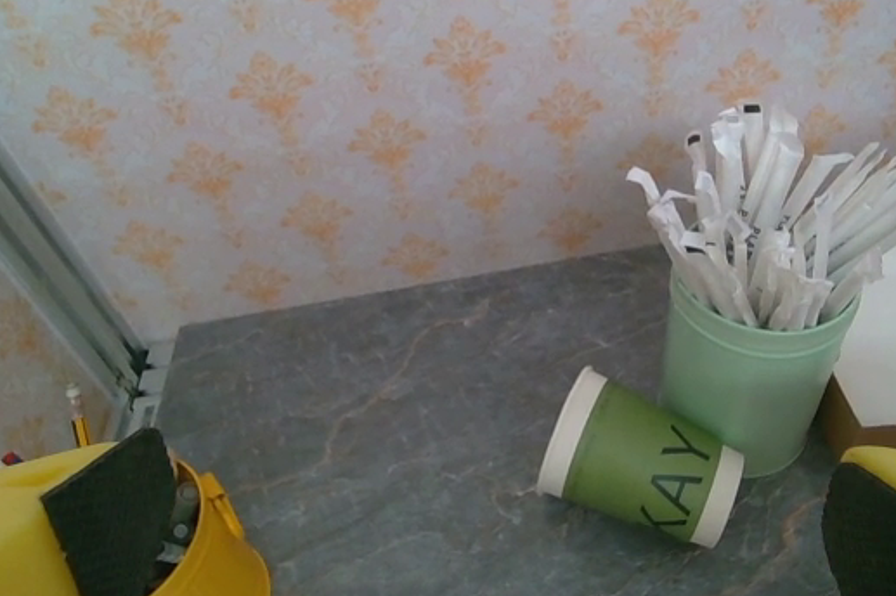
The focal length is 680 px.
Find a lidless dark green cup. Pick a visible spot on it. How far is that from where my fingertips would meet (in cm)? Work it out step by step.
Where the fingertips would meet: at (492, 477), depth ~ 9.4 cm
Lidless dark green cup: at (640, 463), depth ~ 40.7 cm
Forward = object depth - fingertip depth = 40.7 - 9.4 = 31.3 cm
Right of the fingertips ~ 9.3 cm
Down from the fingertips ~ 10.8 cm
Total distance = sqrt(forward**2 + right**2 + down**2) = sqrt(31.3**2 + 9.3**2 + 10.8**2) = 34.4 cm
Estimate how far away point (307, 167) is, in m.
0.540
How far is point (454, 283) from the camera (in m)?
0.633
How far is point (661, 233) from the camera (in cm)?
35.8
